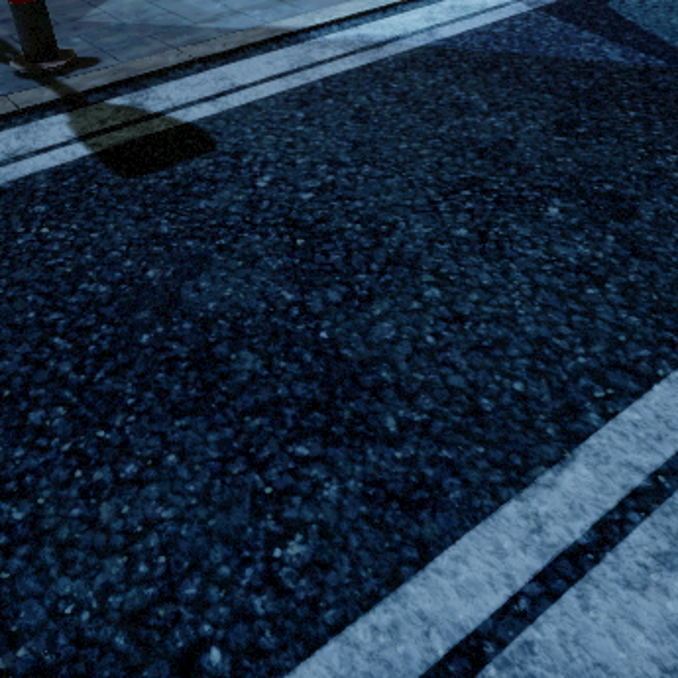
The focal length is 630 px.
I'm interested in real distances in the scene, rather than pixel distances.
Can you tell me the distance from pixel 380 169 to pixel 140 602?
2334 mm

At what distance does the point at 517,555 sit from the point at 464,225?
1555 mm

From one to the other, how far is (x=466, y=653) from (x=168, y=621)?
711mm

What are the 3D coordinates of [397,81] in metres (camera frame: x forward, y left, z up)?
(4.02, -0.35, 1.62)

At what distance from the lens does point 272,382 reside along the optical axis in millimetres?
2096

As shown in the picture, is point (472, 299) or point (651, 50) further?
point (651, 50)

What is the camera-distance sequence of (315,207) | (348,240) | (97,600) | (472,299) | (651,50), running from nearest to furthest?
(97,600) → (472,299) → (348,240) → (315,207) → (651,50)

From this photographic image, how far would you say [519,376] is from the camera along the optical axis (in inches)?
84.3

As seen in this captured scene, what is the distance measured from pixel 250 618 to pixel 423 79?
3498mm

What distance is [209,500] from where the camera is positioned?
175 cm

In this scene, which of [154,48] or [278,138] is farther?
[154,48]

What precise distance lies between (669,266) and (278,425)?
1700 millimetres

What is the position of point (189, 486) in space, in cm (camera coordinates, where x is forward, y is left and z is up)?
(178, 44, -43)

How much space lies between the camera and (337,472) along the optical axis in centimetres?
184

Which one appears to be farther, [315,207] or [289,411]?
[315,207]

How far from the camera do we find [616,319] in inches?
93.1

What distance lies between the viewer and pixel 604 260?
8.62 feet

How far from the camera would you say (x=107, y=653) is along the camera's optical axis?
1436 mm

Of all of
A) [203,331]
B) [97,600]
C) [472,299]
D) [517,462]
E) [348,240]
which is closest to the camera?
[97,600]

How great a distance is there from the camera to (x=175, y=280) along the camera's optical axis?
2497 millimetres

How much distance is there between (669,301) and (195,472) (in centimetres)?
182

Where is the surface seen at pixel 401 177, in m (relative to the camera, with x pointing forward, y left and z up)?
(3.12, -0.29, 0.79)

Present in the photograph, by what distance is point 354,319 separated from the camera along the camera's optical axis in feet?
7.67
